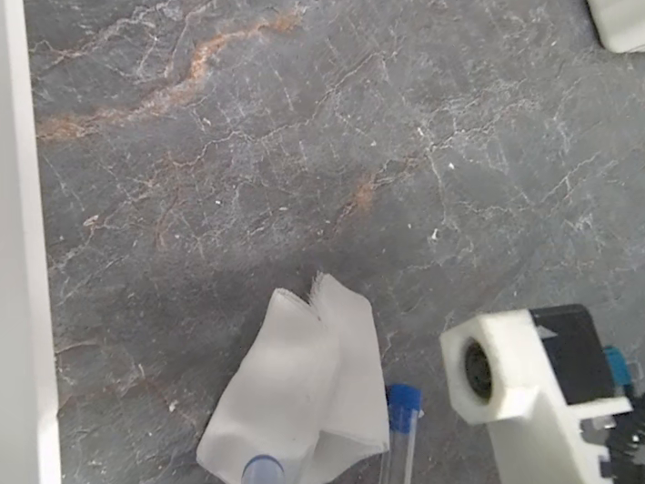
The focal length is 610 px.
Estimate the real-world distance between the white tray at column 15, row 25 and the point at column 241, row 133.
A) 5.3 inches B) 13.5 inches C) 3.3 inches D) 8.5 inches
A)
what depth is the white tray at column 15, row 25 at
A) 14.0 inches B) 6.9 inches C) 3.4 inches
B)
Which one's further back, the white cloth at column 304, row 385 or the point at column 468, row 374?
A) the white cloth at column 304, row 385 B) the point at column 468, row 374
A)
Which one's further back, the point at column 241, row 133 or the point at column 397, row 234?
A) the point at column 241, row 133 B) the point at column 397, row 234
B)
distance from camera to the point at column 400, row 180?
A) 26.5 inches B) 49.4 inches C) 14.2 inches D) 92.2 inches
C)
